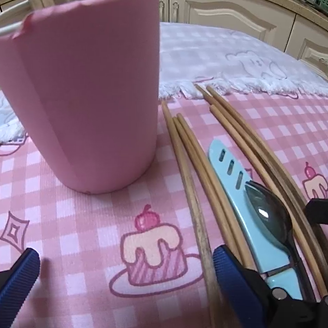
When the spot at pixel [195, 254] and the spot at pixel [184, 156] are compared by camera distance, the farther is the spot at pixel [184, 156].
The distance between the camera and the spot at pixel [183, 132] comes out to 16.0 centimeters.
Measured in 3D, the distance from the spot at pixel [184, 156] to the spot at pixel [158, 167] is 2.0 centimeters.
